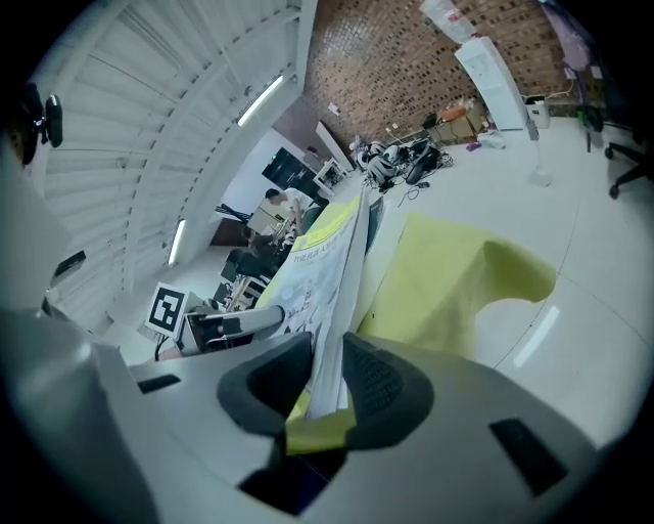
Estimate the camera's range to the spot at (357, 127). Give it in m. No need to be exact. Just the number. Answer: 2.9
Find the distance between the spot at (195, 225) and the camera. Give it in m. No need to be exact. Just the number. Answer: 3.4
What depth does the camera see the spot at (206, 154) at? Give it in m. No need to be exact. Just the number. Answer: 2.3
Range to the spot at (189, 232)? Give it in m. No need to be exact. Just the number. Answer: 3.3
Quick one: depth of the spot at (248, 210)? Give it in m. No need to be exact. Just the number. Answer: 6.4
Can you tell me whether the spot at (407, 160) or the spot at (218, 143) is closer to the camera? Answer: spot at (407, 160)
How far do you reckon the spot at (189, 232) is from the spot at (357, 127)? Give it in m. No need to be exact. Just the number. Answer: 4.9
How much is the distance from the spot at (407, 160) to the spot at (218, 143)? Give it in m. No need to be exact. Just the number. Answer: 3.5
